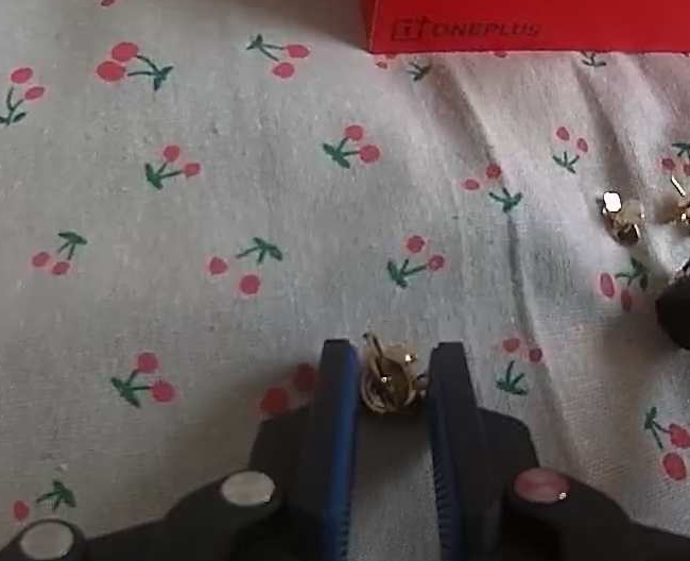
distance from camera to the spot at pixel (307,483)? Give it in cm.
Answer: Looks like 8.1 cm.
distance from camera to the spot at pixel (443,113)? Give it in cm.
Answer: Looks like 14.9 cm.
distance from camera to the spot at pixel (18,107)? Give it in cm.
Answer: Looks like 13.7 cm.
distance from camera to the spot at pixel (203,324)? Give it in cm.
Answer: Looks like 12.5 cm.
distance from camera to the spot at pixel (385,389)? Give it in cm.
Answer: Looks like 12.1 cm.
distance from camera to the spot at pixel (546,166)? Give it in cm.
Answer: Looks like 14.8 cm.
